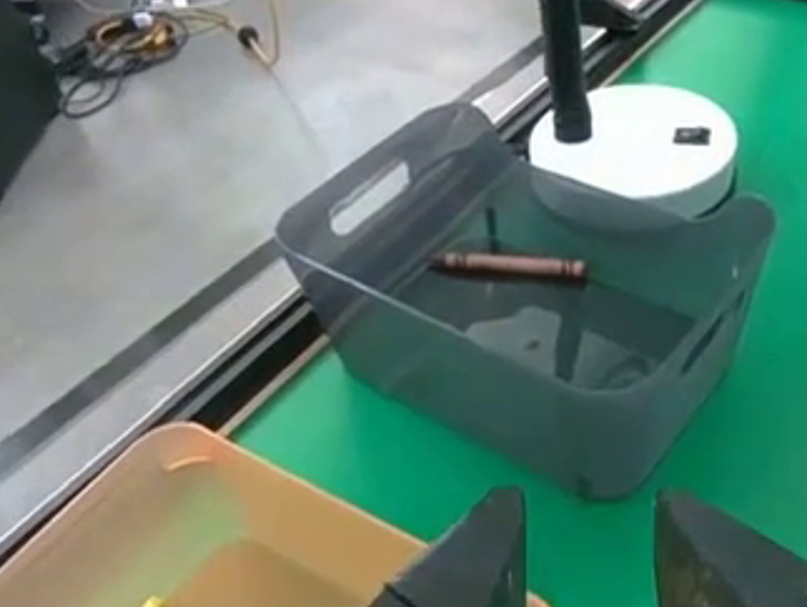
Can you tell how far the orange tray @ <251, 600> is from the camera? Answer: 33.5 cm.
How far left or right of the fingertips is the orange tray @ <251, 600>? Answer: 12.1 cm left.
